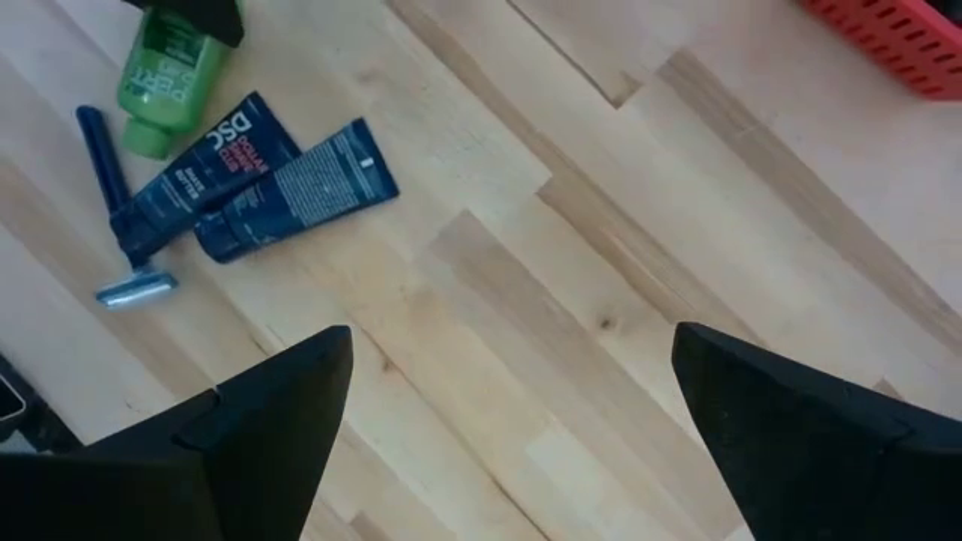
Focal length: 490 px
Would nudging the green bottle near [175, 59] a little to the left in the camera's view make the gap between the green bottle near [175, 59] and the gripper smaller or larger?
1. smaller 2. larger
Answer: 2
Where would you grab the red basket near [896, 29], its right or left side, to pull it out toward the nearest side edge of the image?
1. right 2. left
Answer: 1
